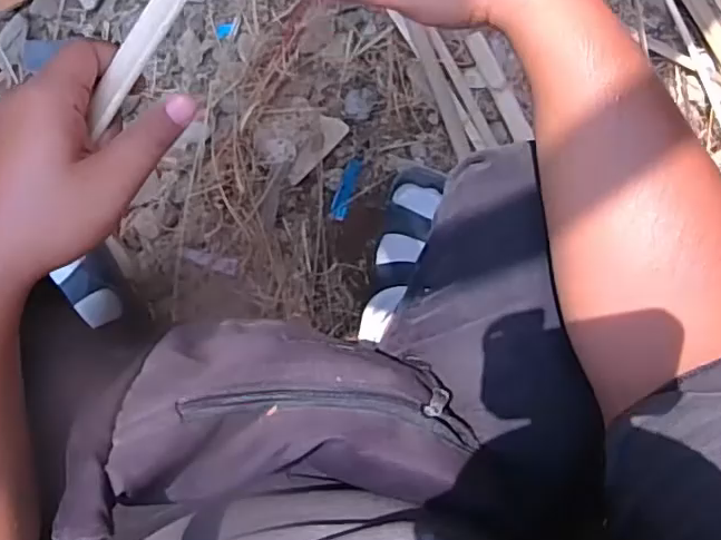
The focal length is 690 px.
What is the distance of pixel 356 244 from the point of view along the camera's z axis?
31.05 inches

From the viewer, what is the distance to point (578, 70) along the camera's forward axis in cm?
30.6

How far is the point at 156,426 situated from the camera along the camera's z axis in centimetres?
32.3

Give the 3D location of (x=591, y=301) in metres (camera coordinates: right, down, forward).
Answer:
(0.116, 0.019, 0.331)

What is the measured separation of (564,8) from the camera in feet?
0.999

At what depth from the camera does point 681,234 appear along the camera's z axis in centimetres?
29.9

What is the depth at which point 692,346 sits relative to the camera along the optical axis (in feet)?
1.017

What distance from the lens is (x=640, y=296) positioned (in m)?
0.312

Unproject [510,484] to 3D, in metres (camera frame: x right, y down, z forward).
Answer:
(0.093, 0.130, 0.393)

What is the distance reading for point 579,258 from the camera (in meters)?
0.332

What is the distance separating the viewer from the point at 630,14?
780 mm
